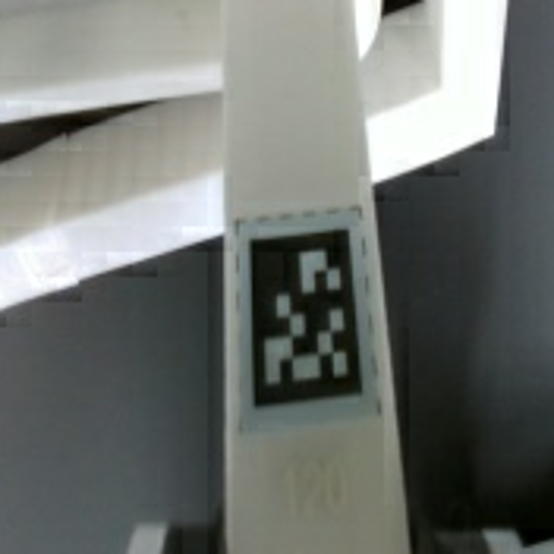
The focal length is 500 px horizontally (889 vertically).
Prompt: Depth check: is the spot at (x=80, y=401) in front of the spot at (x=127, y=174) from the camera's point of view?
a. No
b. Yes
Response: a

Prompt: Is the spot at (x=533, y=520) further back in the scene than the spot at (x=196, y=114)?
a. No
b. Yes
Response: b

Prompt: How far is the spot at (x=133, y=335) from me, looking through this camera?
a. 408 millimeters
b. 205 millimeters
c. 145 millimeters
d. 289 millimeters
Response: d

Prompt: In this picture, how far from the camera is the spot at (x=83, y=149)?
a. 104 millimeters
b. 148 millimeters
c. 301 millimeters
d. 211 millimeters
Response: d

